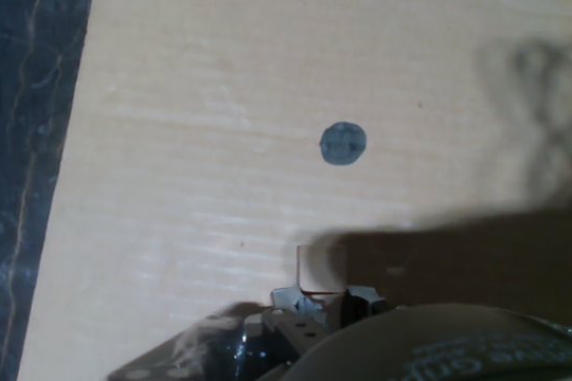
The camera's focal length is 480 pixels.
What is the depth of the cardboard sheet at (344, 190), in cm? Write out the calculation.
Real size ≈ 22.3 cm
Edges: (56, 190), (525, 190)
Apparent size = 525 - 56 = 469 px
Distance = focal length * real size / apparent size = 480 * 22.3 / 469 = 22.8 cm
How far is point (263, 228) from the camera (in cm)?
22.6
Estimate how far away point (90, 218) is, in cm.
23.0
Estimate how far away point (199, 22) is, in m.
0.244
